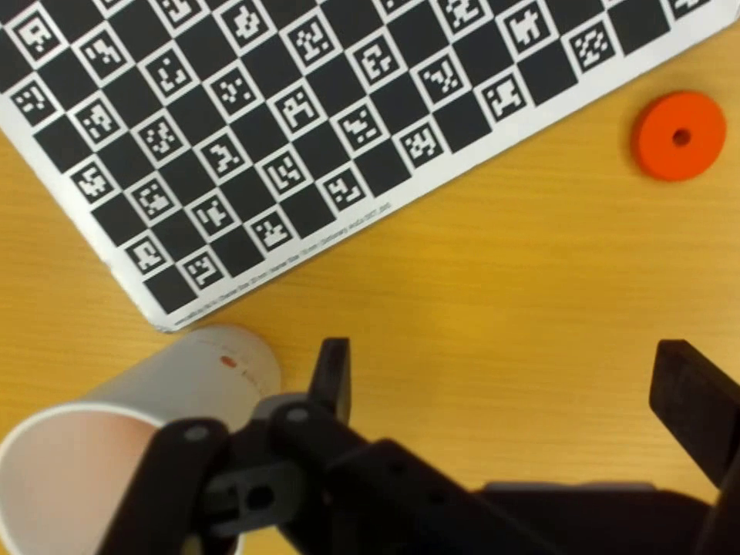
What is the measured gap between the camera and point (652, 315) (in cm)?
26.8

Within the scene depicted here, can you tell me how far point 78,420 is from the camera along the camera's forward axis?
23.3cm

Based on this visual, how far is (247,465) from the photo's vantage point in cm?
11.0

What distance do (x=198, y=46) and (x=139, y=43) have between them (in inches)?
1.00

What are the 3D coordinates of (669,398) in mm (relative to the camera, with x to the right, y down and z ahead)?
(80, 32, 147)

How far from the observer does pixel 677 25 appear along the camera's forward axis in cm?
22.4

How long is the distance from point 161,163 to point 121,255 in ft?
0.169

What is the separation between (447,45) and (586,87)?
0.062 m

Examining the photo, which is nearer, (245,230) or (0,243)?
(245,230)

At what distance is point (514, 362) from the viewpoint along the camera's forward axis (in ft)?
0.928

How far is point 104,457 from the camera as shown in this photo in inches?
9.95

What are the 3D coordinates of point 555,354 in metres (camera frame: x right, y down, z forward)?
(0.093, 0.039, 0.279)

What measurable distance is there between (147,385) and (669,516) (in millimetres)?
179

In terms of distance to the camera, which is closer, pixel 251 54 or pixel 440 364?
pixel 251 54

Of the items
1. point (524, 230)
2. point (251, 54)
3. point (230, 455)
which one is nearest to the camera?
point (230, 455)

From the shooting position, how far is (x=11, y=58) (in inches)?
9.94

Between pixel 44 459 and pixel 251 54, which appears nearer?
pixel 44 459

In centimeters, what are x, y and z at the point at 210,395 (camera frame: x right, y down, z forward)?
(-6.1, 4.6, 22.2)

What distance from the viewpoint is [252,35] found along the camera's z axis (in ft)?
0.789

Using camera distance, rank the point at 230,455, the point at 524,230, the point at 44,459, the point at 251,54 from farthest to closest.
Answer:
the point at 524,230
the point at 251,54
the point at 44,459
the point at 230,455

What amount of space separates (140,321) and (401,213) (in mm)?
148

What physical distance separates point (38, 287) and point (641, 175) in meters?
0.302

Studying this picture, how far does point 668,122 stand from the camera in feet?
0.764
